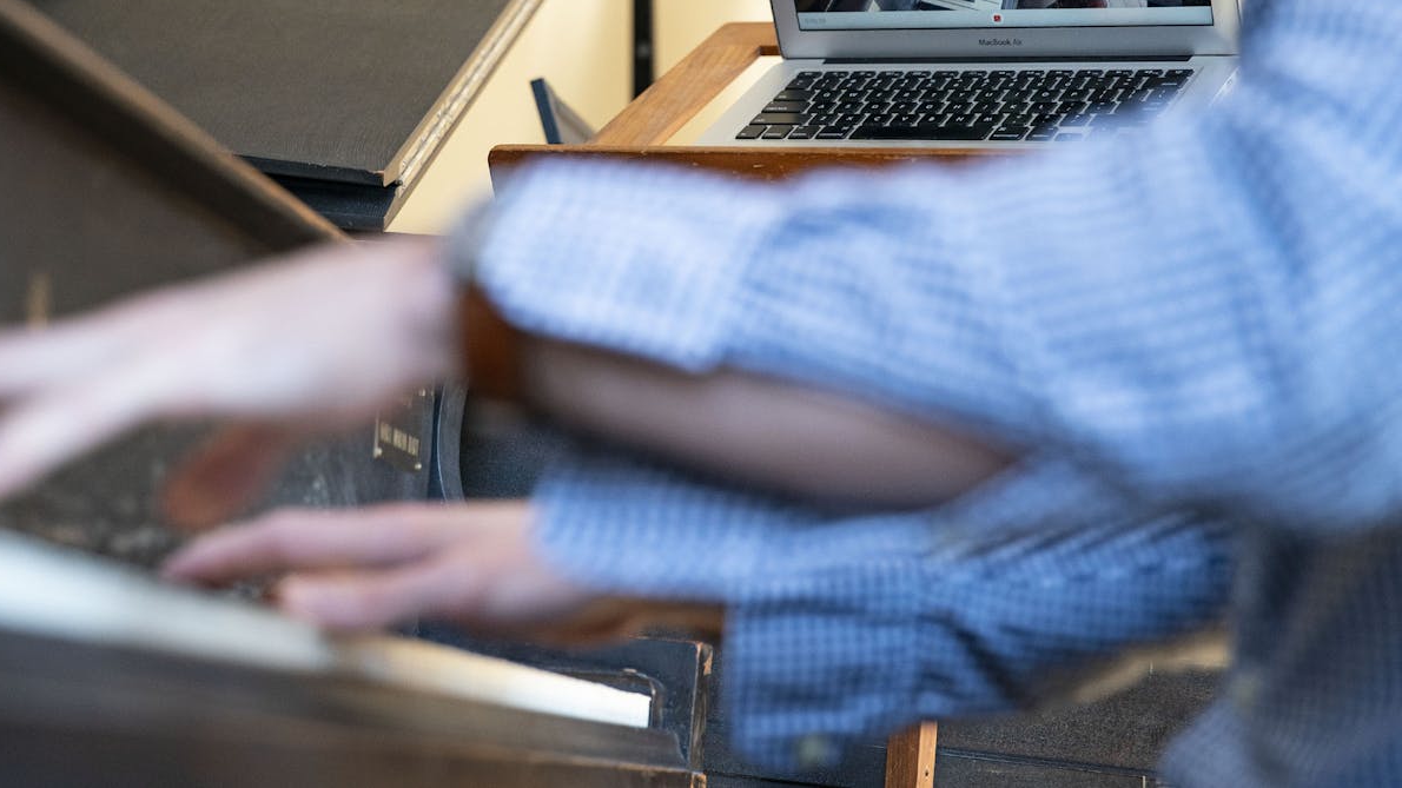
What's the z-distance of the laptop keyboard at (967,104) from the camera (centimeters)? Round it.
162 cm
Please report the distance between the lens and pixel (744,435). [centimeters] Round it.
93 cm
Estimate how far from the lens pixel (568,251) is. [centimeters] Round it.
91 cm
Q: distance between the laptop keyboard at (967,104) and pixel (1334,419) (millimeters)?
751 mm
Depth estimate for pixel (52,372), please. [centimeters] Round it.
92 cm
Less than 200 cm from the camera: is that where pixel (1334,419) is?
yes
